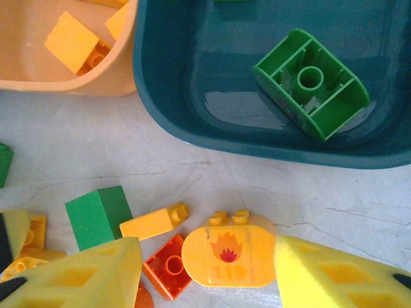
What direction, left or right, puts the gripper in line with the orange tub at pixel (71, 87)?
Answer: Left.
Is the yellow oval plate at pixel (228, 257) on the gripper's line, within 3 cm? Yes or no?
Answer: No.
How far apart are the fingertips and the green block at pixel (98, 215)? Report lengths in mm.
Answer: Approximately 117 mm.
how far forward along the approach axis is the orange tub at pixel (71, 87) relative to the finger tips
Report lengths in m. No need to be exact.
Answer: Approximately 0.08 m.
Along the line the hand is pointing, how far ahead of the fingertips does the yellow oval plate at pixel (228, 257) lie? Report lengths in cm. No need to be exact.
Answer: Approximately 4 cm.
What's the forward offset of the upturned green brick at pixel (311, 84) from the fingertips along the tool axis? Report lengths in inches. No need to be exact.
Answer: Approximately 3 in.
